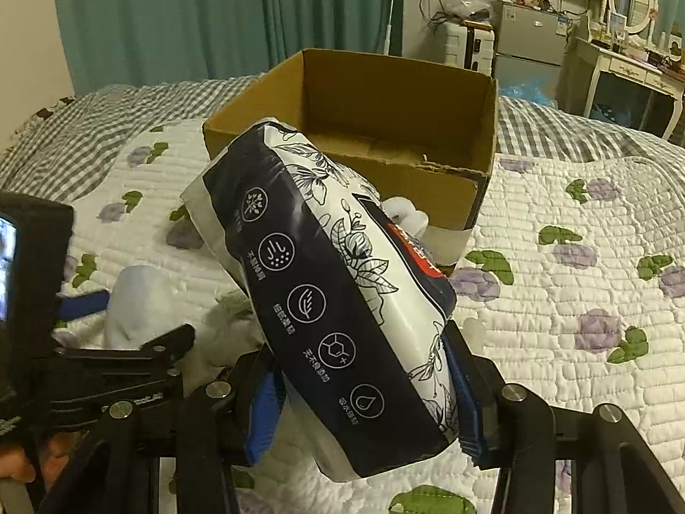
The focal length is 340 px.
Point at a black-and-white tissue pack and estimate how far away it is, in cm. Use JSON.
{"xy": [334, 291], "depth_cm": 9.2}
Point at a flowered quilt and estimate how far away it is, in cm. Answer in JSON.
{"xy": [617, 308], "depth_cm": 23.2}
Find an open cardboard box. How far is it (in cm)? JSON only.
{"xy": [367, 120], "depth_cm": 38.8}
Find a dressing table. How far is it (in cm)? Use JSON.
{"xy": [628, 70], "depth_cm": 134.3}
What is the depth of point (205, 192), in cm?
11.1
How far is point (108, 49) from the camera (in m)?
0.821
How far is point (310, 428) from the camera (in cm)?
9.4
